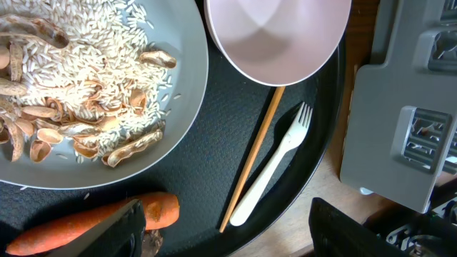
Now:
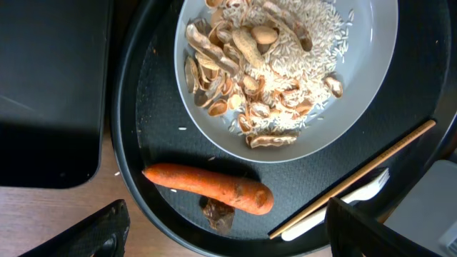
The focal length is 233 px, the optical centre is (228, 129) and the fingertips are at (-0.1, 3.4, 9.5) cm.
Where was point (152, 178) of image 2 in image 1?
[17, 253]
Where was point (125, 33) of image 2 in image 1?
out of view
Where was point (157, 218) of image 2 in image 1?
out of view
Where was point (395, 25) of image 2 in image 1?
out of view
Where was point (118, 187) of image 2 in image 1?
out of view
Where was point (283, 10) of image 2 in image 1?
[6, 16]
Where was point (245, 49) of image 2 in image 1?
out of view
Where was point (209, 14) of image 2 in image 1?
out of view
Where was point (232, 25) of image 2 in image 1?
out of view
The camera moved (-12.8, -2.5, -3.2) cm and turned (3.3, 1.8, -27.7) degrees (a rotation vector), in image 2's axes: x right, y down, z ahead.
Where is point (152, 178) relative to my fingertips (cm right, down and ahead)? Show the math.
In image 1: (17, 253)
Lens distortion: small
Corrected for the turn = (17, 253) rotated by (-3.3, -1.8, 27.7) degrees = (-40, 153)
Disparity in x = -40 - 152 = -192 px
Pixels from centre = -40 - 228 = -268 px
Depth = (focal length × move right - pixels from centre × move ahead) / disparity = (233 × (-12.8) - (-268) × (-3.2)) / (-192) = (-2982.4 - 857.6) / (-192) = -3840 / (-192) = 20.0 cm
Right of the camera = (x - centre x) × depth / focal length = (152 - 228) × 20.0 / 233 = -6.5 cm
Down from the camera = (y - centre y) × depth / focal length = (178 - 129) × 20.0 / 233 = 4.2 cm
From the fingertips = (right, down, depth) - fingertips = (-6.5, 4.2, 20.0) - (-0.1, 3.4, 9.5) = (-6.4, 0.8, 10.5) cm
Between the fingers? no
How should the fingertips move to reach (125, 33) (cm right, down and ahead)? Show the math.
In image 1: out of view, so can't triangulate
Depth by eye ≈ 15.0 cm
Right of the camera = (x - centre x) × depth / focal length = (125 - 228) × 15.0 / 233 = -6.6 cm
Down from the camera = (y - centre y) × depth / focal length = (33 - 129) × 15.0 / 233 = -6.2 cm
From the fingertips = (right, down, depth) - fingertips = (-6.6, -6.2, 15.0) - (-0.1, 3.4, 9.5) = (-6.5, -9.6, 5.5) cm
Between the fingers? no
